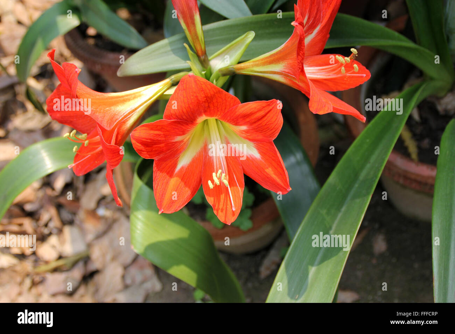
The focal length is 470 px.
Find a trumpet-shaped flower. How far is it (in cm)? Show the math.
Location: (211, 147)
Opposite edges: (133, 146), (277, 150)
Size in pixels = sqrt((277 - 133)**2 + (150 - 146)**2) = 144 px
Real size ~ 10.9 cm
Distance = focal length * real size / size in pixels = 470 * 10.9 / 144 = 35.6 cm
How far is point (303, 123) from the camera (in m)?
0.57
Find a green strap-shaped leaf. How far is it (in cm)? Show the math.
Location: (277, 37)
Opposite edges: (126, 60), (433, 53)
Size in pixels = sqrt((433 - 126)**2 + (60 - 53)**2) = 307 px
Real size ~ 26.9 cm
Distance = focal length * real size / size in pixels = 470 * 26.9 / 307 = 41.2 cm
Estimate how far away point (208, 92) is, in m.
0.32
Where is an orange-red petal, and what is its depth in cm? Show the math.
Location: (221, 191)
Opposite edges: (218, 156), (230, 223)
Size in pixels = sqrt((230 - 218)**2 + (223 - 156)**2) = 68 px
Real size ~ 5.3 cm
Distance = focal length * real size / size in pixels = 470 * 5.3 / 68 = 36.6 cm
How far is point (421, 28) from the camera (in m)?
0.46
